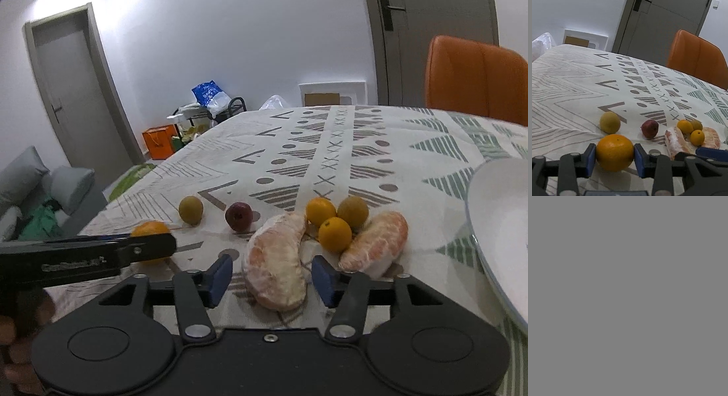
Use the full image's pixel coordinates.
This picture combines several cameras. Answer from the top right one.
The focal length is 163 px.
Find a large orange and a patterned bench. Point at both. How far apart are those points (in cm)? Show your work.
Large orange: pixel (615, 152), depth ≈ 13.2 cm
Patterned bench: pixel (547, 102), depth ≈ 21.6 cm
Offset across the image ≈ 10.6 cm
Depth offset = 21.6 - 13.2 = 8.4 cm
Straight-line distance = sqrt(offset across the image^2 + depth offset^2) = sqrt(10.6^2 + 8.4^2) = 13.5 cm
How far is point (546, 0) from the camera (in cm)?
125.0
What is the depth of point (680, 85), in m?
0.420
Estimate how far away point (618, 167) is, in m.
0.134
